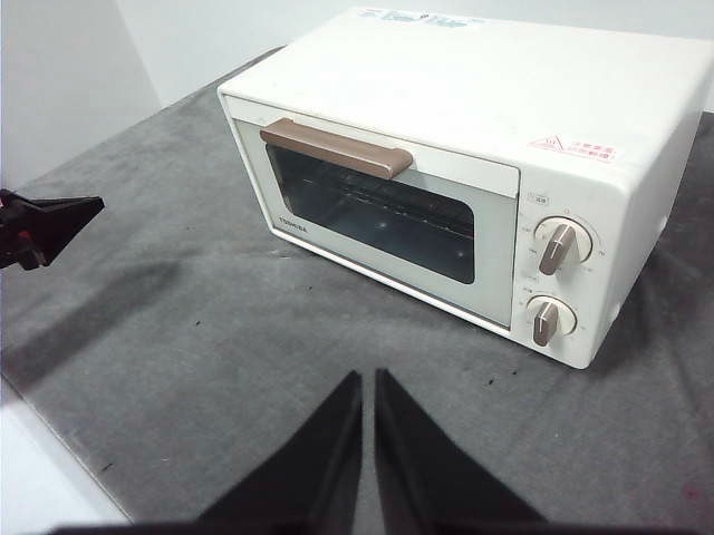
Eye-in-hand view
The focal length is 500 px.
| distance from camera to the spot at <70, 495> | 413mm. |
| the spot at <440, 57> depth estimate | 437mm. |
| the spot at <568, 315> depth from viewpoint | 364mm. |
